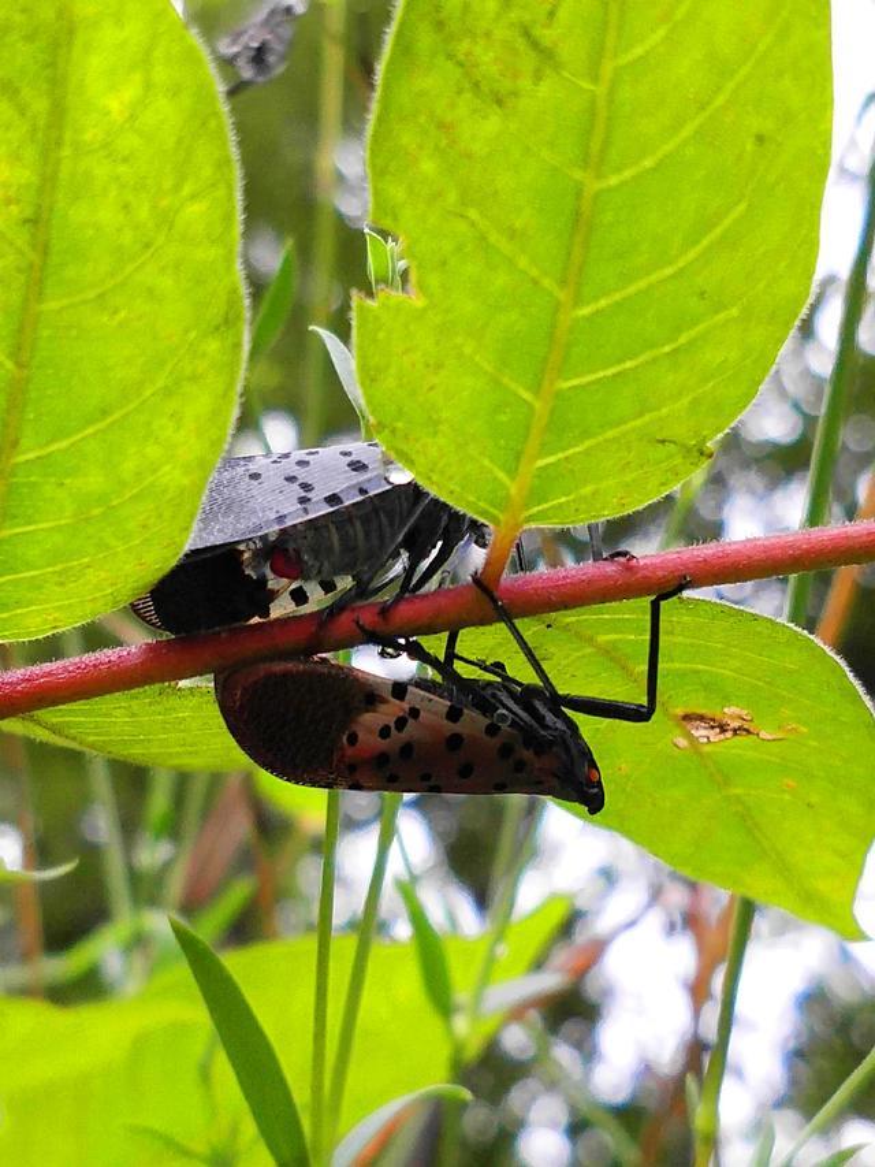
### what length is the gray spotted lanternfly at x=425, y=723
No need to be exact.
The overall length of the gray spotted lanternfly at x=425, y=723 works out to 3 cm.

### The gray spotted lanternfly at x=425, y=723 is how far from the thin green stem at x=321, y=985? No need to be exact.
The estimated distance from the gray spotted lanternfly at x=425, y=723 to the thin green stem at x=321, y=985 is 2 cm.

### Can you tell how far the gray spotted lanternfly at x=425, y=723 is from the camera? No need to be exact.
The estimated depth of the gray spotted lanternfly at x=425, y=723 from the camera is 14 cm.

